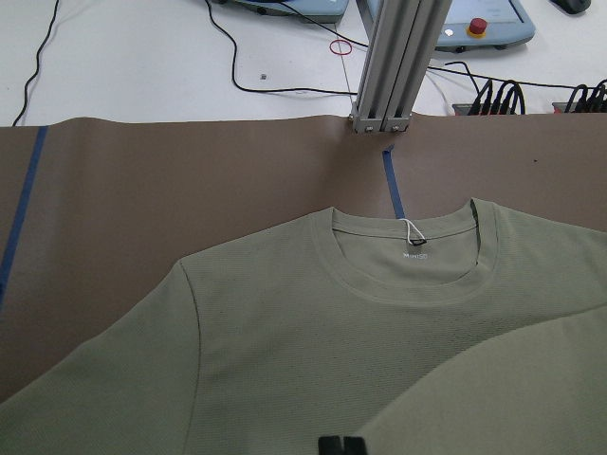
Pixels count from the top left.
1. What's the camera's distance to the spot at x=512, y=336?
The spot at x=512, y=336 sits about 0.413 metres away.
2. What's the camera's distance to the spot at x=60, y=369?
The spot at x=60, y=369 sits about 0.373 metres away.
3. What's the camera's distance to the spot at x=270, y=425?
The spot at x=270, y=425 sits about 0.359 metres away.
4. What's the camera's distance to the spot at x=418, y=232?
The spot at x=418, y=232 sits about 0.466 metres away.
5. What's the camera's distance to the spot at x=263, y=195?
The spot at x=263, y=195 sits about 0.481 metres away.
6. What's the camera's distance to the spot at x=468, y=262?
The spot at x=468, y=262 sits about 0.453 metres away.
